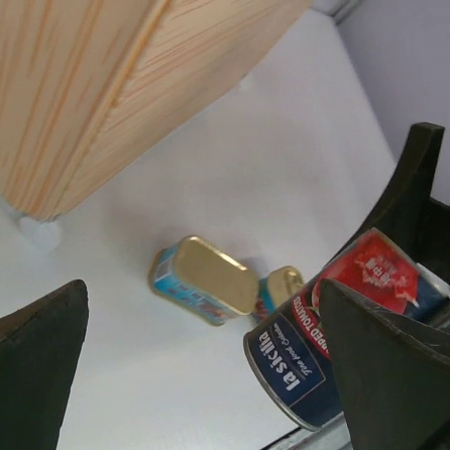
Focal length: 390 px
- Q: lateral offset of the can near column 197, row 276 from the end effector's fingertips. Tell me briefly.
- About 0.7 cm left, I think.
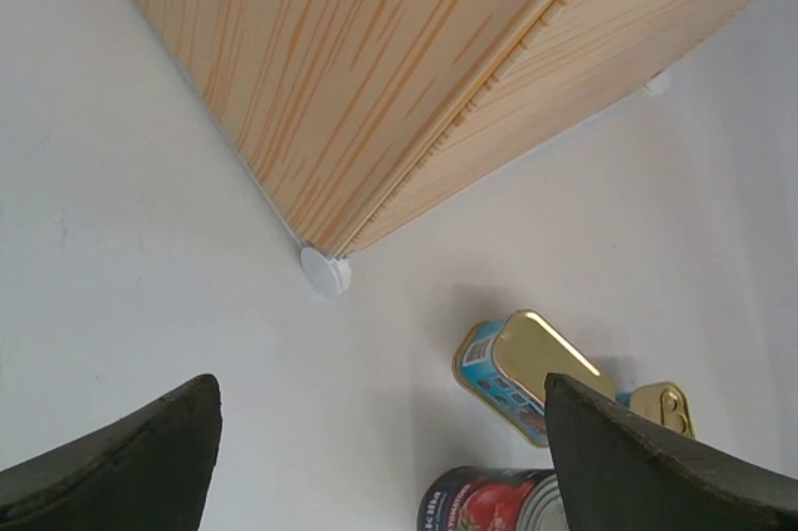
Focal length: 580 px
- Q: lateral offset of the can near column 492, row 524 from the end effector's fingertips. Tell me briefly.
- About 5.5 cm right, I think.
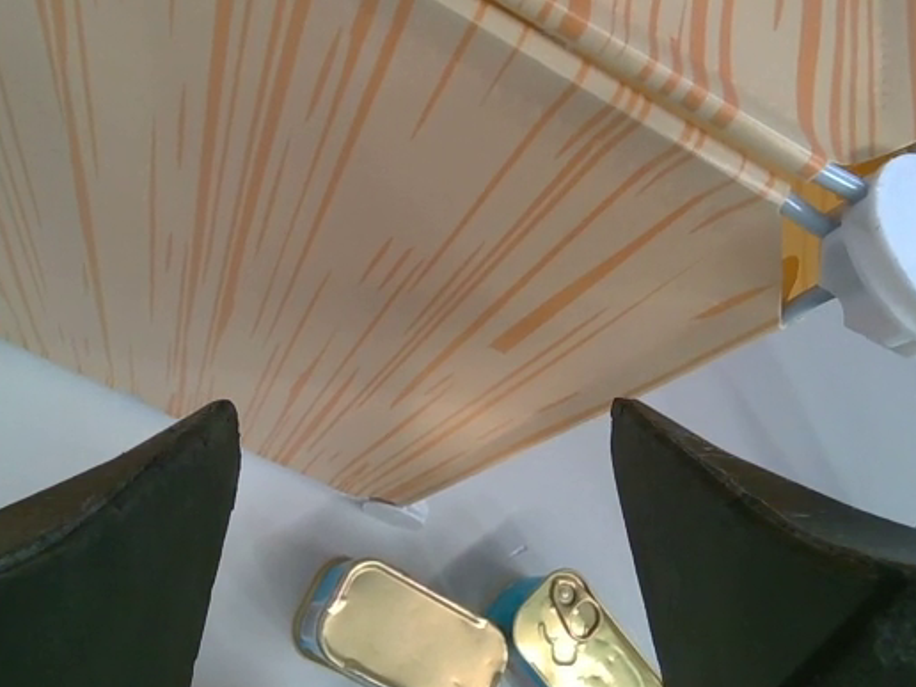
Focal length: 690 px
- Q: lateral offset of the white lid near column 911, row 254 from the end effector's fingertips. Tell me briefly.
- About 7.9 cm right, I think.
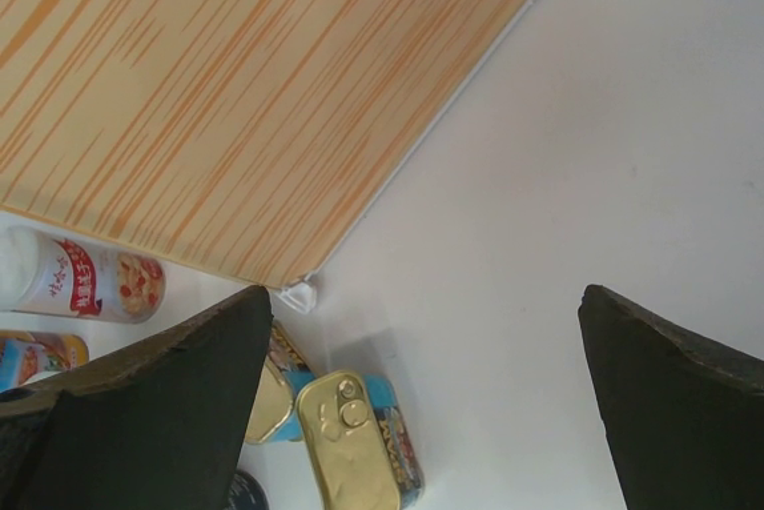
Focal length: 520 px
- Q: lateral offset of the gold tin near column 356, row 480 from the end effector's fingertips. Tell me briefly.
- About 4.5 cm left, I think.
